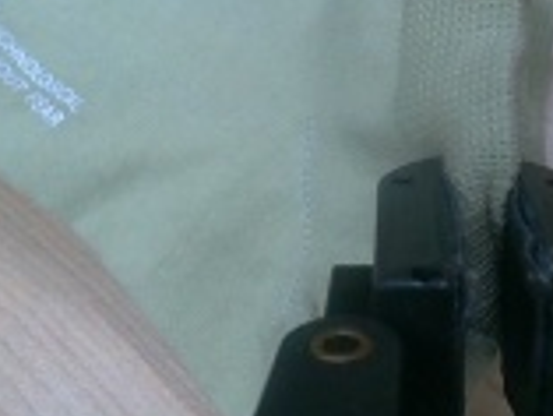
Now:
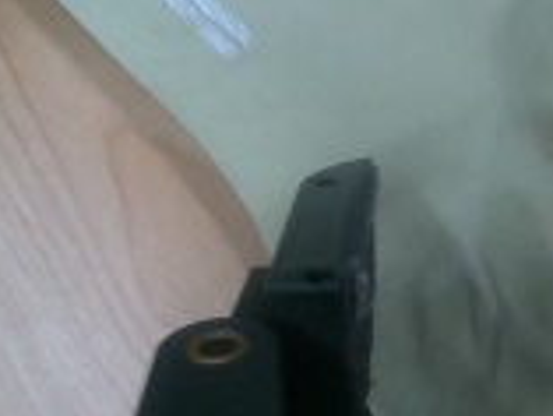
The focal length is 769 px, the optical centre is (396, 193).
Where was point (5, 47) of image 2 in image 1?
out of view
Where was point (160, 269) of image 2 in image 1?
out of view
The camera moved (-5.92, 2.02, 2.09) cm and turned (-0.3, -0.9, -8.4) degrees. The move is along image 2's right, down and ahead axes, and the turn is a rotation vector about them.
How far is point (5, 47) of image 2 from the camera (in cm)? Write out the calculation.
In image 1: out of view, so can't triangulate
Depth by eye ≈ 14.0 cm
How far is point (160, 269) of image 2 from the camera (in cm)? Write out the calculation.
In image 1: out of view, so can't triangulate
Depth by eye ≈ 12.3 cm
